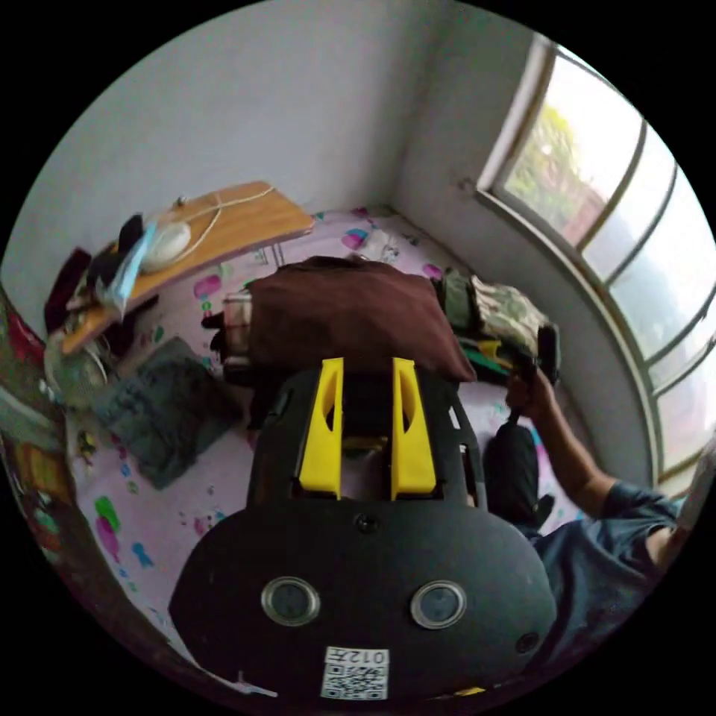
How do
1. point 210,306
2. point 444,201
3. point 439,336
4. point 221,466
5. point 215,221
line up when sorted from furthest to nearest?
point 444,201 → point 210,306 → point 221,466 → point 215,221 → point 439,336

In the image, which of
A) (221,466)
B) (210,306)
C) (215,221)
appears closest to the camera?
(215,221)

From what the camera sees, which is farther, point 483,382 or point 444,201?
point 444,201

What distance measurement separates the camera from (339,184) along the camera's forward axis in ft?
4.065

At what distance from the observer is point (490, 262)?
124.5cm

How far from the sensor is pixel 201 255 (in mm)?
396

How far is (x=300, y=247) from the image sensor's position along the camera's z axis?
1188mm

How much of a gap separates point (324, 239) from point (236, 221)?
89.3cm

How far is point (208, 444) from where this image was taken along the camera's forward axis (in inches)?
23.48

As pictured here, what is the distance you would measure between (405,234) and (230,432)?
5.795 ft

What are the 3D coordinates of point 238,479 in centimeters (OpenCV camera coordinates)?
(-42.6, 40.4, 59.4)

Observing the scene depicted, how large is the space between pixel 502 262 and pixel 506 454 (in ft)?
4.109

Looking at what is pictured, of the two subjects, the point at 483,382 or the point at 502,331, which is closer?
the point at 502,331

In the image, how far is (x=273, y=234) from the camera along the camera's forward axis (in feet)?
1.521

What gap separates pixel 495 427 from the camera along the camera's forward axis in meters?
0.884

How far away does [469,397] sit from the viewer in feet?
3.031

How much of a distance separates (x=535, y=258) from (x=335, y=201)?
1.506 metres

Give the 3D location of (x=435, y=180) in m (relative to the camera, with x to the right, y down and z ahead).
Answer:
(0.583, -1.409, 1.183)

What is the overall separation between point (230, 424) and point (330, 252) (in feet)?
3.602

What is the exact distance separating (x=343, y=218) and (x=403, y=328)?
5.209ft

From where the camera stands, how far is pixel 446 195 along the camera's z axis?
120.1cm

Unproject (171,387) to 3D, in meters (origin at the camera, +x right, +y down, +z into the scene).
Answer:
(-0.666, 0.082, 0.560)

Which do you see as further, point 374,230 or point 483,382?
point 374,230
